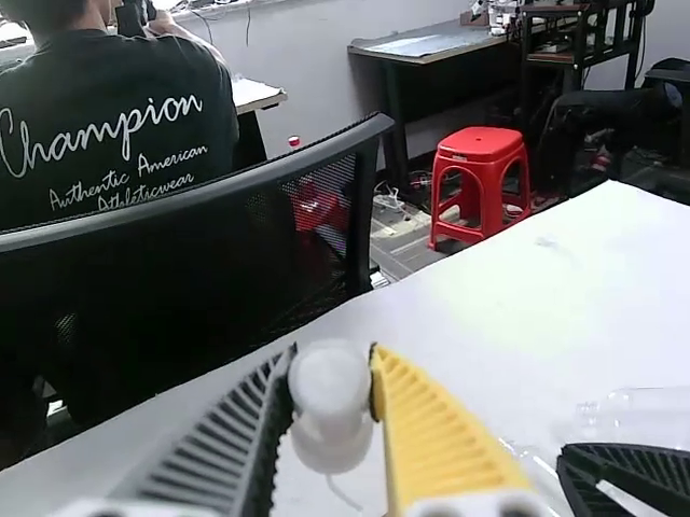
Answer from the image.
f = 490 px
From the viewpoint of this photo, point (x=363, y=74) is 214.5 centimetres away.
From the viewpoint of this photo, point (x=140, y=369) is 58.7 centimetres away.
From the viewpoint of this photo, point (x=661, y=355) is 42.5 centimetres away.
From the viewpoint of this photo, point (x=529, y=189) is 199.8 centimetres away.
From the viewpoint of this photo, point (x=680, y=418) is 37.0 centimetres away.
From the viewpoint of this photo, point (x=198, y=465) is 8.6 centimetres away.
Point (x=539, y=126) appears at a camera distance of 208.2 centimetres.
